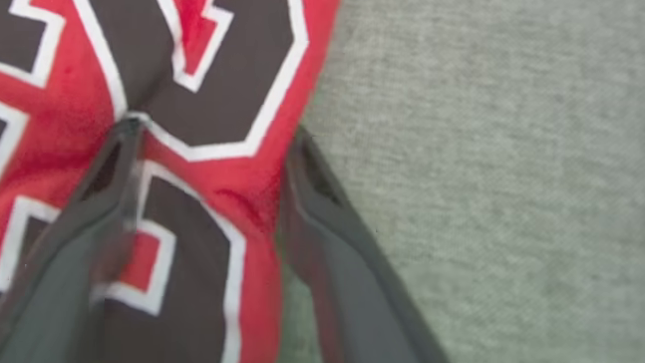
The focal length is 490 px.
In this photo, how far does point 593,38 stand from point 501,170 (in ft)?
0.12

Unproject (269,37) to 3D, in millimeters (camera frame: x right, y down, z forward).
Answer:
(-10, -28, 95)

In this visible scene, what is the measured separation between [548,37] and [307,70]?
2.10 inches

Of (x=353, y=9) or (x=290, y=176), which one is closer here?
(x=290, y=176)

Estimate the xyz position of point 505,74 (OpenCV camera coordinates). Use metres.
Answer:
(0.038, -0.023, 0.110)

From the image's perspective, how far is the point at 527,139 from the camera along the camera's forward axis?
0.353 ft

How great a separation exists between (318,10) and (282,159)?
3.2 centimetres

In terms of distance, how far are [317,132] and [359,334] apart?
0.146ft

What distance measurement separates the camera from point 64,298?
0.212ft

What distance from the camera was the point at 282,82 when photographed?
94 millimetres

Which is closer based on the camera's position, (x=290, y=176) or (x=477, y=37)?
(x=290, y=176)

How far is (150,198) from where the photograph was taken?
9.0 centimetres

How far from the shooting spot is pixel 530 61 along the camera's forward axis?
0.363 ft

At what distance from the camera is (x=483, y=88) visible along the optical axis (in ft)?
0.36

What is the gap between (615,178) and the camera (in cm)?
10.8

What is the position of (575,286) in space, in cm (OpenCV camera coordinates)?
(4.6, 1.9, 10.4)

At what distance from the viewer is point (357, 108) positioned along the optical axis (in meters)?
0.10

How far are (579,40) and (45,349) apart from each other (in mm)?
116

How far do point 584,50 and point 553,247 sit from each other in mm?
42

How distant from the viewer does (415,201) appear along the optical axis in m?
0.10
